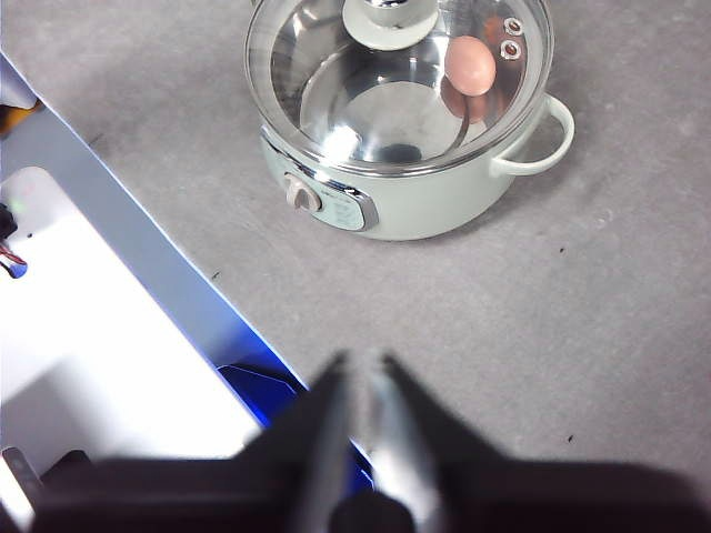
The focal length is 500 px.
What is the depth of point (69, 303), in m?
0.484
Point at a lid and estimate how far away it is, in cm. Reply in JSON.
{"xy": [369, 111], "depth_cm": 50.9}
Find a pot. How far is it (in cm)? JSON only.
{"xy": [376, 149], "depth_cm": 49.3}
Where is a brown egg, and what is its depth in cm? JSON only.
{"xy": [456, 100], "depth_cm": 47.8}
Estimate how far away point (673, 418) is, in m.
0.408
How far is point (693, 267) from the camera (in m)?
0.449
